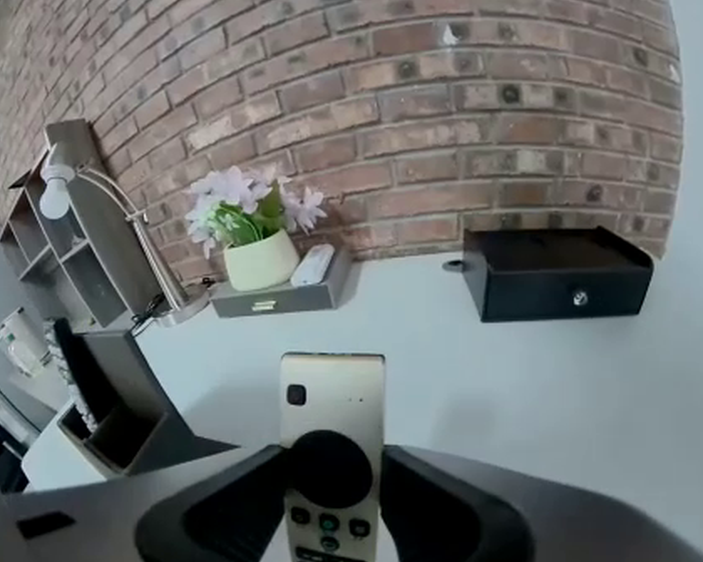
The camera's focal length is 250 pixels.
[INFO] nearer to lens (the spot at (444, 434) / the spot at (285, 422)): The spot at (285, 422)
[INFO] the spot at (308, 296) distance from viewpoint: 39.4 centimetres
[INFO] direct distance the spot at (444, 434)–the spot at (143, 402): 25.1 centimetres
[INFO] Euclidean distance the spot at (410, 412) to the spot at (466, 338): 12.4 centimetres
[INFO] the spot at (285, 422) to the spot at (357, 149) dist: 47.9 centimetres
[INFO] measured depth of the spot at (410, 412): 22.0 centimetres
